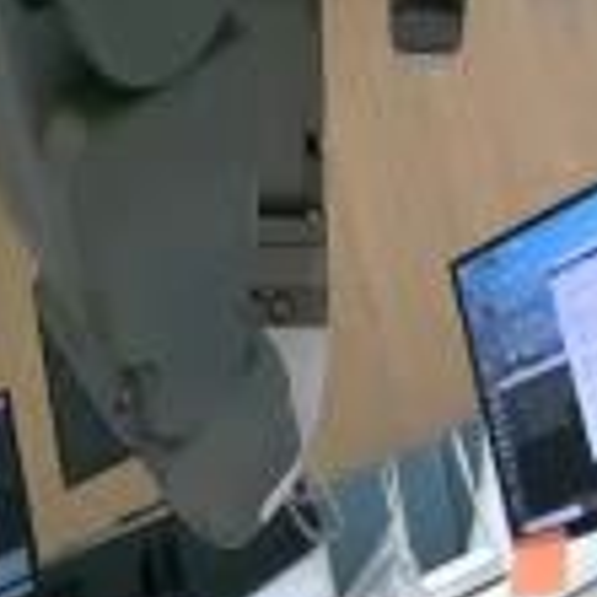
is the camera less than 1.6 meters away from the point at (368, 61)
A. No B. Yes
A.
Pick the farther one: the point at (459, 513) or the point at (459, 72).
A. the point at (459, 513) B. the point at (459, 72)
B.
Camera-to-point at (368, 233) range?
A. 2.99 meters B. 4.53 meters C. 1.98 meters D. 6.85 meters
A.
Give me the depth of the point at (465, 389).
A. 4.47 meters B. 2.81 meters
B.
